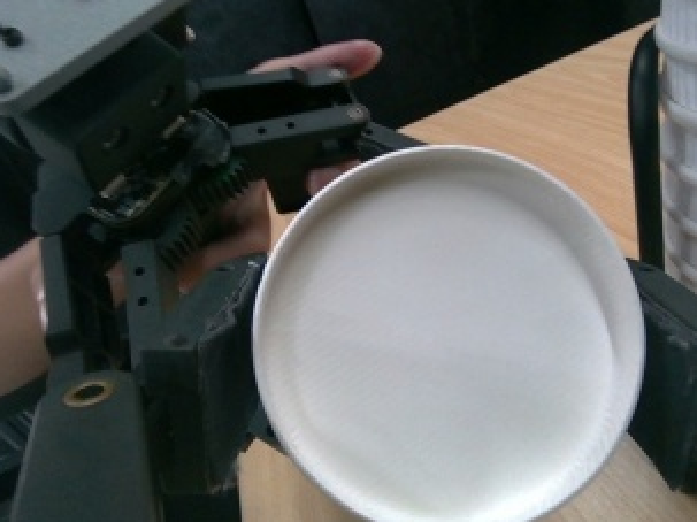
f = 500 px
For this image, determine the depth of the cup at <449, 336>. Close to 73 mm.
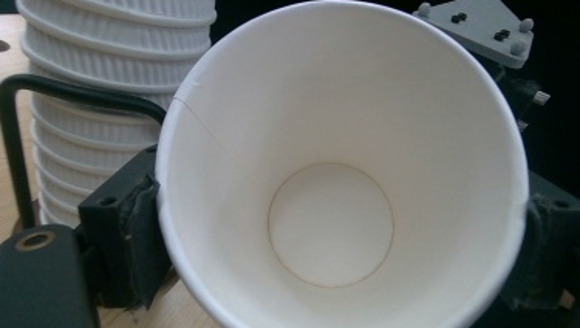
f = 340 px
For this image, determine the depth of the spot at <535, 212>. Close to 67 mm.
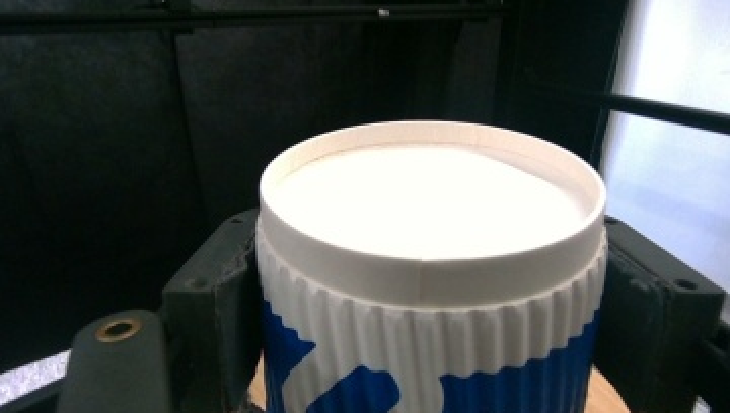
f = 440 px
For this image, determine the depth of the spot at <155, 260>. Close to 1250 mm.
